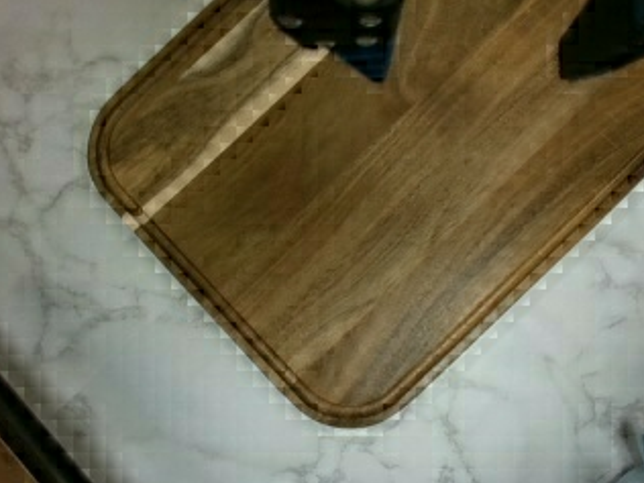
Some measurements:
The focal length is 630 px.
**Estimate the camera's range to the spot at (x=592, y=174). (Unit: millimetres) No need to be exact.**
439 mm

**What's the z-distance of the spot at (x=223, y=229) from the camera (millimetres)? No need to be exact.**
460 mm

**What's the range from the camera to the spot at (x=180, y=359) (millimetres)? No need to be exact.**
465 mm

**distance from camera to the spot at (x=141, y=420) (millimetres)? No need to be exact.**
463 mm

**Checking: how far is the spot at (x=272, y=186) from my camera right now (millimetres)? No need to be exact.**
459 mm

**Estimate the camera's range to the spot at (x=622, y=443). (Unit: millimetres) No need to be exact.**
432 mm

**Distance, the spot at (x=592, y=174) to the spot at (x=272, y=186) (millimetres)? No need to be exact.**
229 mm

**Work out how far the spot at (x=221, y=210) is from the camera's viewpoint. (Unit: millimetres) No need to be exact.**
462 mm

